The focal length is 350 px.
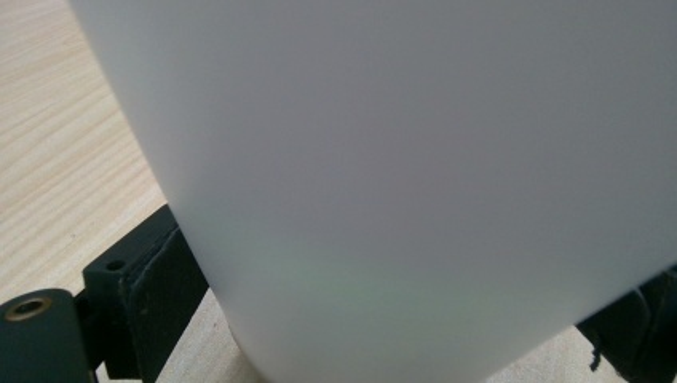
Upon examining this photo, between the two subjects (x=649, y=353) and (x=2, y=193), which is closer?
(x=649, y=353)

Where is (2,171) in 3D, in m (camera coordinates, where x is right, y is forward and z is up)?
(-0.148, 0.151, 0.009)

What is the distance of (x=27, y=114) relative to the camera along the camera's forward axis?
177 millimetres

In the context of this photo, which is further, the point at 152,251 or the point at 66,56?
the point at 66,56

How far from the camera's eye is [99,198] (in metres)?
0.144

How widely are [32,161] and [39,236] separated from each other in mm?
46

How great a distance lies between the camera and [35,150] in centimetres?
16.1

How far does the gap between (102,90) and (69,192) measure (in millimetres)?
77

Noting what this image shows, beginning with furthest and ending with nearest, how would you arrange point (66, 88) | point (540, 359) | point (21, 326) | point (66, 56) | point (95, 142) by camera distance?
1. point (66, 56)
2. point (66, 88)
3. point (95, 142)
4. point (540, 359)
5. point (21, 326)

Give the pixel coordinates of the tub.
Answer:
(399, 174)

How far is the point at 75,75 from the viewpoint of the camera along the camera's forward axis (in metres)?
0.202

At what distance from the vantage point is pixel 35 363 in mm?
48

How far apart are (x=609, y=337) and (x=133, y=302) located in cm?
8.9

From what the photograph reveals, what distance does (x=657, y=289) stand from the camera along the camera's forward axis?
0.059 meters

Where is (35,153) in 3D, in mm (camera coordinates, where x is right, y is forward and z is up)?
(-140, 159, 18)

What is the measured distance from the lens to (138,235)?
7.1 centimetres

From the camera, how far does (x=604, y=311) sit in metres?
0.067
